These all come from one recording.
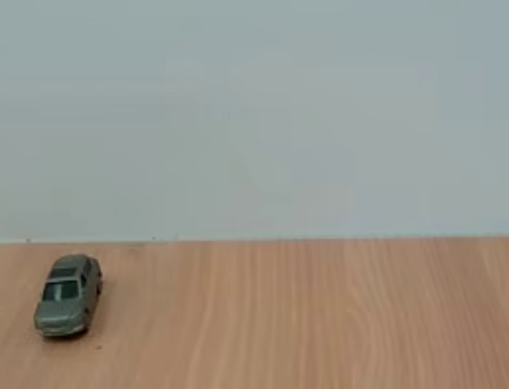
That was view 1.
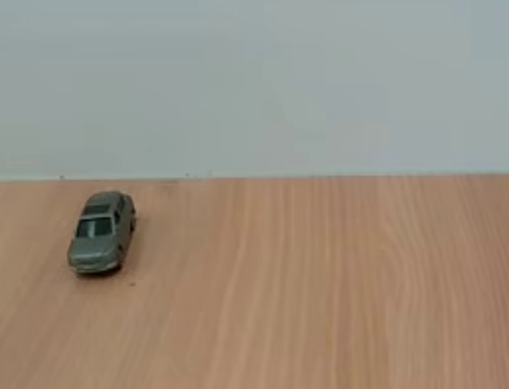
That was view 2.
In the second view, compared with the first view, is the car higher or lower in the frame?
Higher.

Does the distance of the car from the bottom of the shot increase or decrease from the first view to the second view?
Increase.

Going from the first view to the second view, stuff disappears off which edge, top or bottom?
Top.

